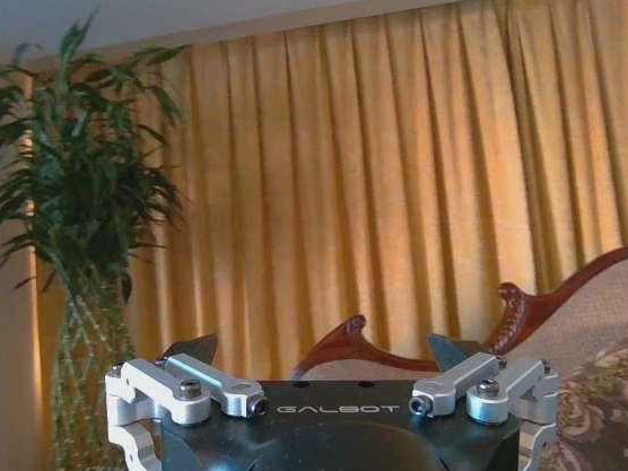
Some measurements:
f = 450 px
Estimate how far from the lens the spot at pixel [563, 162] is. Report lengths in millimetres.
about 2164 millimetres

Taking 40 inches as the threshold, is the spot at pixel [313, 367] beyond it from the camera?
yep

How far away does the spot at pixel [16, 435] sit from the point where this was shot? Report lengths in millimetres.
about 2222 millimetres

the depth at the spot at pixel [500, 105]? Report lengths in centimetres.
about 217.3 centimetres

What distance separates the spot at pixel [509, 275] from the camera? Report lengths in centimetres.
about 211.0 centimetres

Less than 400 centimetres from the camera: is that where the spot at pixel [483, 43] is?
yep

